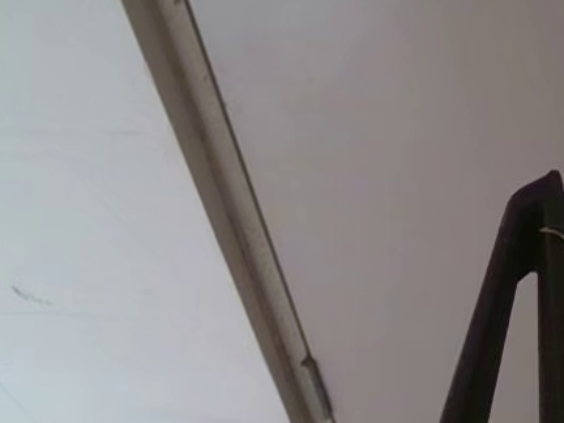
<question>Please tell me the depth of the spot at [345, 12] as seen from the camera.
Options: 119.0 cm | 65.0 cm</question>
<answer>65.0 cm</answer>
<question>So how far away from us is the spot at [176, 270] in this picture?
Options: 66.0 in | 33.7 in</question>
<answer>33.7 in</answer>
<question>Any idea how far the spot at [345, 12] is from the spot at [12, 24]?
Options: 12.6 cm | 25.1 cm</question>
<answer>25.1 cm</answer>
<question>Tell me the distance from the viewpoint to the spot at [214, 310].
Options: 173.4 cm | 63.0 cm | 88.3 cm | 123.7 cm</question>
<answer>88.3 cm</answer>
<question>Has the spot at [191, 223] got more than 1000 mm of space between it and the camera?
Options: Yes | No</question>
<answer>No</answer>
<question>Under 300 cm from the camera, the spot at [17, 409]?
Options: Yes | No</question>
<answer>Yes</answer>
